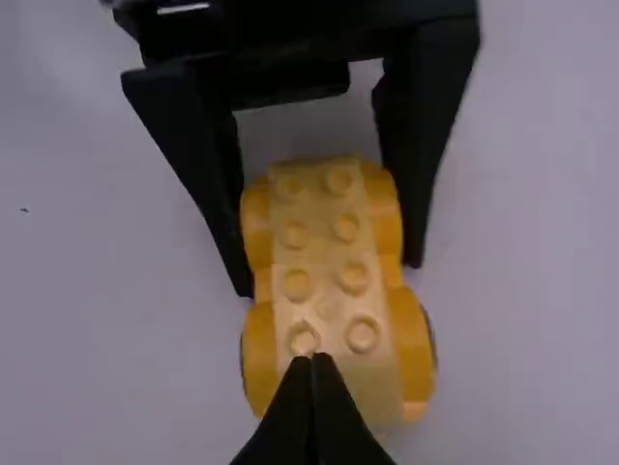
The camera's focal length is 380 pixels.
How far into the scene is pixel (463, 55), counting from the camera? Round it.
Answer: 11 cm or so.
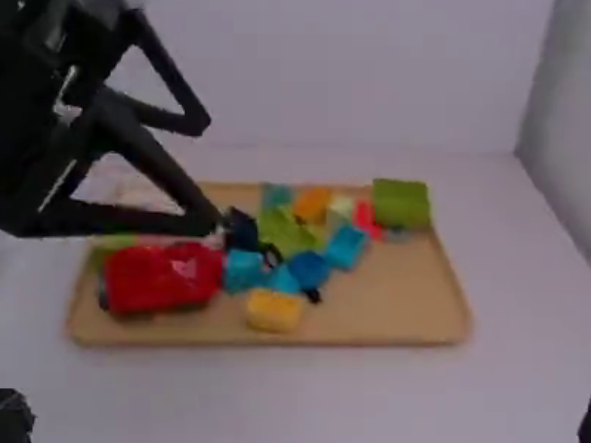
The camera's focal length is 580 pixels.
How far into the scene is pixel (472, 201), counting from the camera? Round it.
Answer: 75 cm or so.
